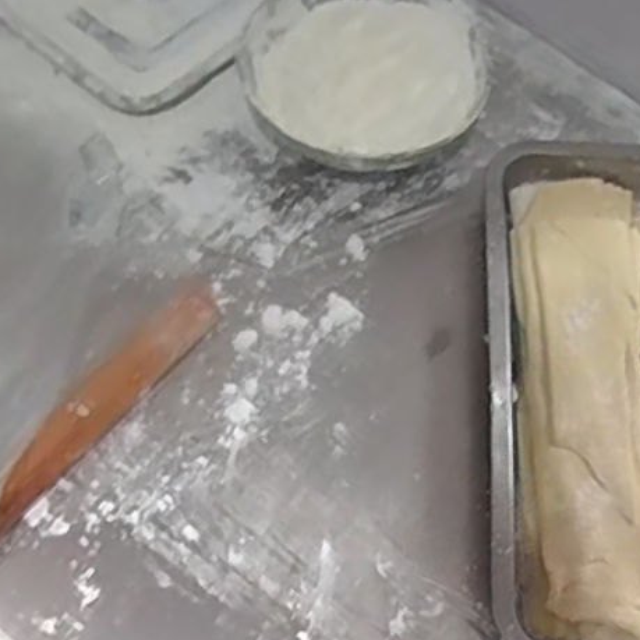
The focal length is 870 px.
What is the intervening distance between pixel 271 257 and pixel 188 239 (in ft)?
0.216

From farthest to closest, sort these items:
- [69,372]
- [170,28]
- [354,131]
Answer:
1. [170,28]
2. [354,131]
3. [69,372]

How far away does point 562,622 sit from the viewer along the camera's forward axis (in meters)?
0.515

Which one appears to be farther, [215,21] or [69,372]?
[215,21]

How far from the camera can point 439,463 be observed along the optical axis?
0.586 meters

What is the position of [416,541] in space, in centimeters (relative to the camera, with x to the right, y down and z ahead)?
(6.3, 14.6, 55.8)

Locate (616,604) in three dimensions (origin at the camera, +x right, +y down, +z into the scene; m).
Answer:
(0.184, 0.176, 0.516)

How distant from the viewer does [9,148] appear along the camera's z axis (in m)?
0.677

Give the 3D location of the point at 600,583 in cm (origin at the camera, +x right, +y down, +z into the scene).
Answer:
(17.6, 16.5, 52.4)

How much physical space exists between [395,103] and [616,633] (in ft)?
1.434

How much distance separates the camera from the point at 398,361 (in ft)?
2.061

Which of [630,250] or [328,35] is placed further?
[328,35]

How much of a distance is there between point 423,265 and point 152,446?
0.246m

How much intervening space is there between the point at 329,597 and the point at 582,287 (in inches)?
10.88

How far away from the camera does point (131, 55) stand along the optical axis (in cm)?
76.8

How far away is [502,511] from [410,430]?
0.092 meters

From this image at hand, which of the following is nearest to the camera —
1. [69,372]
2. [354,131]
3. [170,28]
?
[69,372]

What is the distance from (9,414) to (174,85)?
301 millimetres

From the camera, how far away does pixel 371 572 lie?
54.8cm

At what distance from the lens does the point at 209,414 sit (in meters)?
0.602

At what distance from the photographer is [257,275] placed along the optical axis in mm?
659

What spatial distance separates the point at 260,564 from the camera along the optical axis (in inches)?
21.54

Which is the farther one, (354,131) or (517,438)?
(354,131)
